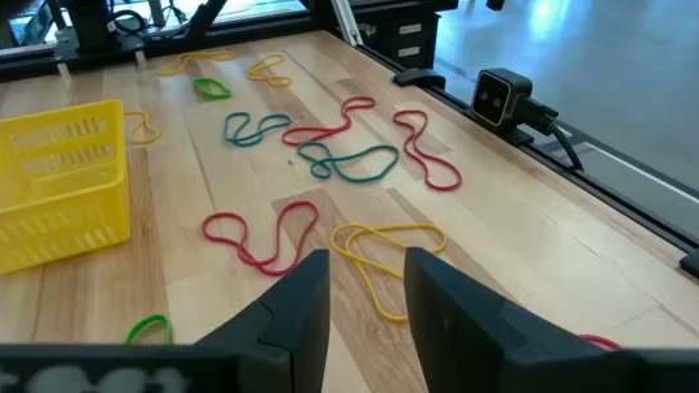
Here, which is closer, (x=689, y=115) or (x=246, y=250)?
(x=246, y=250)

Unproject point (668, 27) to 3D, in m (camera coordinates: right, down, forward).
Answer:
(2.271, -1.202, 3.065)

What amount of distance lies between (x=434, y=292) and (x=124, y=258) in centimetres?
27.1

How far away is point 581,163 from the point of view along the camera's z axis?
36.9 centimetres

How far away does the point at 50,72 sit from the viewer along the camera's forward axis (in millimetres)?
596

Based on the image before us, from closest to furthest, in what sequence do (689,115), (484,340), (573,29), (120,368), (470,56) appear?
(120,368) < (484,340) < (689,115) < (470,56) < (573,29)

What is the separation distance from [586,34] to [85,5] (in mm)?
3262

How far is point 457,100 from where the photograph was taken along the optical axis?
0.48 m

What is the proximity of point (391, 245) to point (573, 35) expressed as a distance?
10.770 feet

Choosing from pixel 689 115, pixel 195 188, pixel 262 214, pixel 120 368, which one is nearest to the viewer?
pixel 120 368

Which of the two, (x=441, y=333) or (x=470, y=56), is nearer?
(x=441, y=333)

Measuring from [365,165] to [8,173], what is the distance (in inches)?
11.87

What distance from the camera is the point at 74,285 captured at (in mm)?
270

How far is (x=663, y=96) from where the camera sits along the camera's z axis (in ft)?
7.13

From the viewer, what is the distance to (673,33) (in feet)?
9.70

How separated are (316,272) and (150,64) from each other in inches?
25.27

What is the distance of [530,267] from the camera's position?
0.28 m

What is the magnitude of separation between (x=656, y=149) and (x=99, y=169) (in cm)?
206.2

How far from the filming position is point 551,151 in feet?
1.29

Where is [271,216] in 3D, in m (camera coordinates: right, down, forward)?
(-0.061, 0.016, 0.326)

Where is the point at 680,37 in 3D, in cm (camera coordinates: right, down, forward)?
(222.7, -107.5, 290.2)

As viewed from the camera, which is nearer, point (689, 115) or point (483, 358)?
point (483, 358)

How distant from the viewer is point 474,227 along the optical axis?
313 mm
